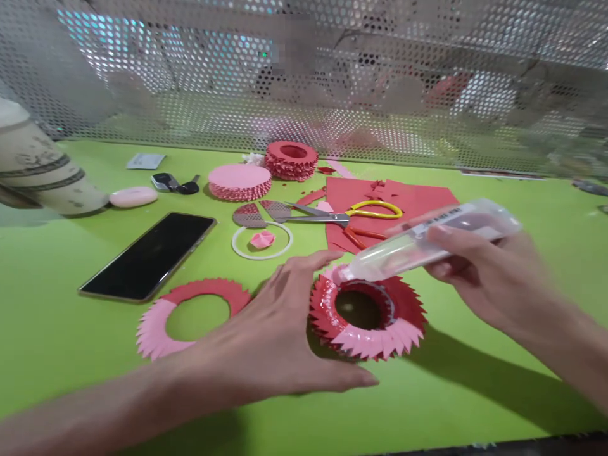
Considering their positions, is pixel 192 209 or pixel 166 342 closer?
pixel 166 342

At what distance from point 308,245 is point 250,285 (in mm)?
110

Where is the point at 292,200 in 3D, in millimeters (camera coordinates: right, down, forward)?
(-21, -70, 384)

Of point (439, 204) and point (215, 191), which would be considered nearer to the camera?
point (215, 191)

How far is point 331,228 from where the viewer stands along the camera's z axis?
0.337m

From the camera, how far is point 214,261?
0.277m

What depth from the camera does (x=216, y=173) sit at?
1.208 ft

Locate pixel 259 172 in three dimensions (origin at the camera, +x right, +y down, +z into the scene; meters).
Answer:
(-0.083, -0.139, 0.381)

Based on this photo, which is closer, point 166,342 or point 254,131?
point 166,342

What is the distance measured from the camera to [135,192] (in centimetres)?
34.2

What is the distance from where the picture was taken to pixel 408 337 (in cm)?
16.5

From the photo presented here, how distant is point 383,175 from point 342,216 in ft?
0.782

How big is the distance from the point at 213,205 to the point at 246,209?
5.7cm

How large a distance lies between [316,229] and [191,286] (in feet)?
0.652

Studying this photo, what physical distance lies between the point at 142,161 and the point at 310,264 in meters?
0.480

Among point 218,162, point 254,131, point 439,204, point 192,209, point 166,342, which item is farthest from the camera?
point 254,131

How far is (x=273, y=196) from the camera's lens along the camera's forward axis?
39.2 centimetres

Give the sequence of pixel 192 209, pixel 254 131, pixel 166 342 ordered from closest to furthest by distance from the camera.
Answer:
pixel 166 342 → pixel 192 209 → pixel 254 131

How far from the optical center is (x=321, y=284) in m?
0.201

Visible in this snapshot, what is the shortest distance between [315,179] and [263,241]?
0.247m

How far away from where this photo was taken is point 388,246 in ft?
0.584

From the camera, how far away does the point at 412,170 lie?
518 mm

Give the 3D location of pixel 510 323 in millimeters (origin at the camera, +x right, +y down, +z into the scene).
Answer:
(159, 97, 144)
